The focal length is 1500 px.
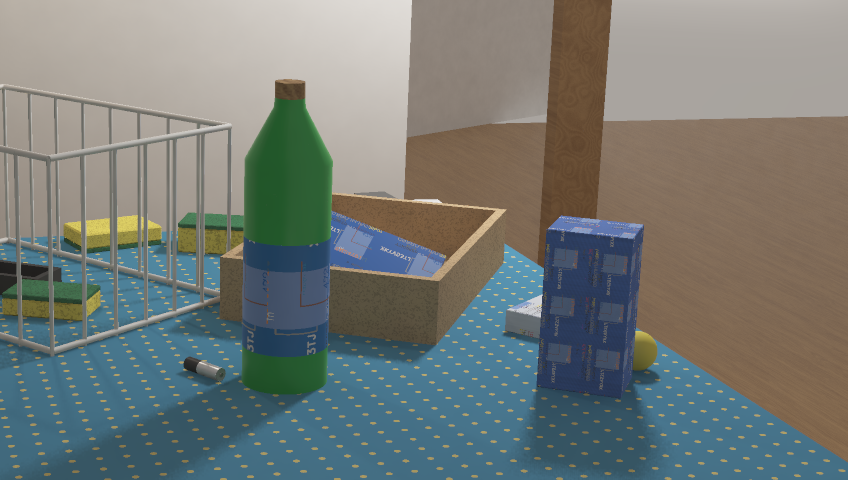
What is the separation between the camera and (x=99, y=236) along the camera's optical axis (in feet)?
6.562

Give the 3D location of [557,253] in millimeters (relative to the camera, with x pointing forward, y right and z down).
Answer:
(1523, 136, 14)

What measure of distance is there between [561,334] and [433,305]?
18.6 centimetres

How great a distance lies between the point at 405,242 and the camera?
178.2 cm

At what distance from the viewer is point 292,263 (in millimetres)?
1475

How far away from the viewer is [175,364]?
158.3cm

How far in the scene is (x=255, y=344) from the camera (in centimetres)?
150.4

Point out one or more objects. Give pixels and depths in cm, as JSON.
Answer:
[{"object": "bottle", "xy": [286, 250], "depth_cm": 147.1}]

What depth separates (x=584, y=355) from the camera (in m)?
1.539

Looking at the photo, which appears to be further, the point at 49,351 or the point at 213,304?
the point at 213,304

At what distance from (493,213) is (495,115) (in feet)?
16.541

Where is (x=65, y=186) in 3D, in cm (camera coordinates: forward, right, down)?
(238.0, -57.0, -8.5)

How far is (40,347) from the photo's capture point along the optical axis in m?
1.597

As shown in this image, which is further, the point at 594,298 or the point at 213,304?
the point at 213,304

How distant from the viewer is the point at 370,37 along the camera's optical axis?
2.492 metres

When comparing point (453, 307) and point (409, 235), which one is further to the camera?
point (409, 235)

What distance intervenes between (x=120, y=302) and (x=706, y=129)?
219.91 inches

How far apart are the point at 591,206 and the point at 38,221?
2002 mm
